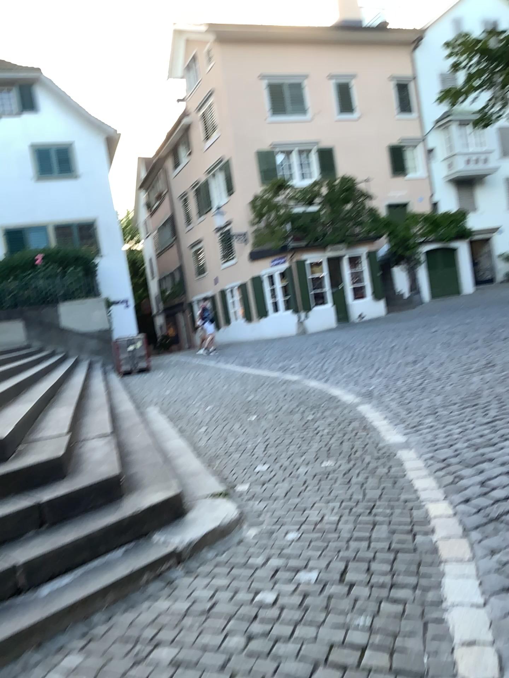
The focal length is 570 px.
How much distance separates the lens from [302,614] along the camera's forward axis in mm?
2305

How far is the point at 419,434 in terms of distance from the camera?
472cm

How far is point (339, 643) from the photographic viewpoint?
6.87 ft

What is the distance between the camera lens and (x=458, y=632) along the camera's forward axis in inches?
81.8

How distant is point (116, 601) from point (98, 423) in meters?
2.52

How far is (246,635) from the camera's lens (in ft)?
7.25

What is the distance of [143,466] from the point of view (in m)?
4.19

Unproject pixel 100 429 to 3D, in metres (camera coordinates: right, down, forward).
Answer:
(-1.30, 0.83, 4.83)

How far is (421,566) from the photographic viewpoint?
2.60 m

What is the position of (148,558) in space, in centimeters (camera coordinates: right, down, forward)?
(-52, 113, 283)

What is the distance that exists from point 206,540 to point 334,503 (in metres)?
0.85

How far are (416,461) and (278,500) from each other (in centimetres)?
111

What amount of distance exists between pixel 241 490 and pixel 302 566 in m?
1.27

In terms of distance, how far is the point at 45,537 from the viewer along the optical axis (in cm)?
289

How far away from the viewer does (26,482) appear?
336 centimetres

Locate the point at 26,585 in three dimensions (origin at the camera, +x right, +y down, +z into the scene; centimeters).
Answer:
(-105, 118, 264)
